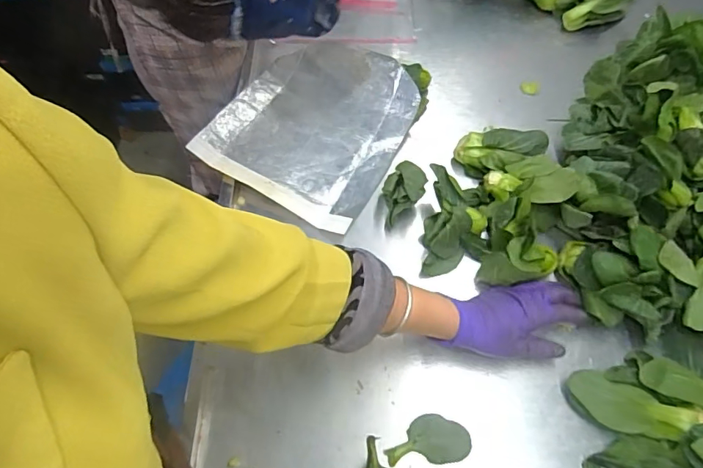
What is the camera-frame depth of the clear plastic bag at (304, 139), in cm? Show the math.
Edges: (247, 82), (392, 164)
Actual size across the view ≈ 26.0 cm
Apparent size = √((392 − 247)² + (164 − 82)²) = 167 px
Focal length ≈ 470 px
Depth = focal length × actual size / apparent size = 470 × 26.0 / 167 = 73.2 cm
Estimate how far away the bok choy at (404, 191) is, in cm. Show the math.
Edges: (424, 171), (385, 226)
Actual size across the view ≈ 9.4 cm
Apparent size = √((424 − 385)² + (226 − 171)²) = 67 px
Depth = focal length × actual size / apparent size = 470 × 9.4 / 67 = 65.9 cm
